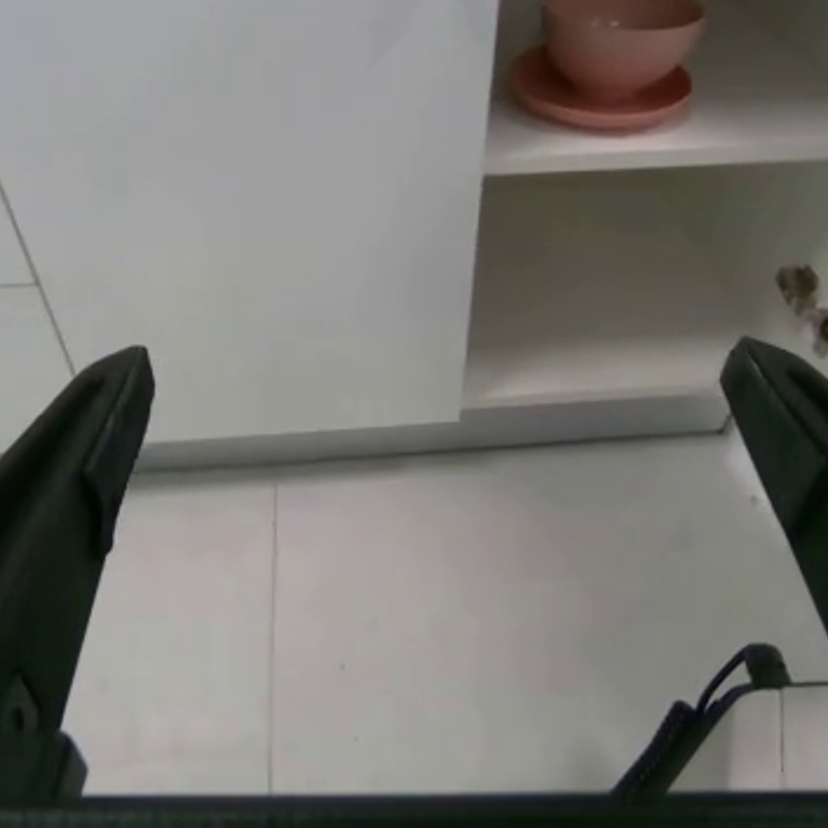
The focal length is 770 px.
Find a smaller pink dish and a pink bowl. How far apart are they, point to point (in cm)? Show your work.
Smaller pink dish: at (545, 92), depth ≈ 69.4 cm
Pink bowl: at (608, 31), depth ≈ 64.7 cm
Gap in the image plane ≈ 5.5 cm
Depth gap = 69.4 - 64.7 = 4.7 cm
Distance = √(gap in the image plane² + depth gap²) = √(5.5² + 4.7²) = 7.2 cm
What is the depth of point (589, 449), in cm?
93.1
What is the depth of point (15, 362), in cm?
71.7
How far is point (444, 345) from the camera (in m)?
0.76
